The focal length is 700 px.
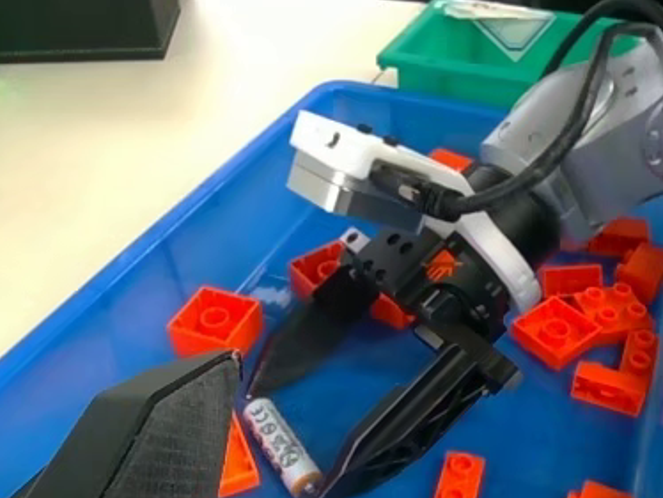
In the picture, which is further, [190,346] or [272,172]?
[272,172]

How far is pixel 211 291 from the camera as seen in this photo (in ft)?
1.04

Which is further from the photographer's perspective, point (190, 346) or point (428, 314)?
point (190, 346)

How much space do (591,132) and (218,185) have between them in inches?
6.45

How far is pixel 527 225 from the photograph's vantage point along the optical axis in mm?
268

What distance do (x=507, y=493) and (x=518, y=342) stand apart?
7.9 cm

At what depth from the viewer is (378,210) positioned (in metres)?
0.24

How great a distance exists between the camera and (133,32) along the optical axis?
0.62 metres

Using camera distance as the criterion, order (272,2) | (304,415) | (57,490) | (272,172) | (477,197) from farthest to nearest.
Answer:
(272,2)
(272,172)
(304,415)
(477,197)
(57,490)

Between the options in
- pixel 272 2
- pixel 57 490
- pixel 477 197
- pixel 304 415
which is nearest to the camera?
pixel 57 490

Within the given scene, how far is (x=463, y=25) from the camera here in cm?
51.3

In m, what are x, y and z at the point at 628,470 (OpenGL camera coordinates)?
(0.113, -0.085, -0.249)

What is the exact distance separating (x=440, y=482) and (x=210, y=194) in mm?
162

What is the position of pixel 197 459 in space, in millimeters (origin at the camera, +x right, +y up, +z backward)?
(-16, -26, -85)

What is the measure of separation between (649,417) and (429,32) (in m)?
0.32

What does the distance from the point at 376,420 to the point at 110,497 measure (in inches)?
7.33

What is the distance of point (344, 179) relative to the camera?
230 mm

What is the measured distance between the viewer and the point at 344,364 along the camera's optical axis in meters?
0.31

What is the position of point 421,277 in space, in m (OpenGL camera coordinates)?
(0.033, -0.011, -0.257)

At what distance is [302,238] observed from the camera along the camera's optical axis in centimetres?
38.7

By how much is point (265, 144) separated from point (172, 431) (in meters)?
0.29

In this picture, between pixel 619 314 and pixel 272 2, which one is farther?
pixel 272 2

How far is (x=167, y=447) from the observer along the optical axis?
76 millimetres
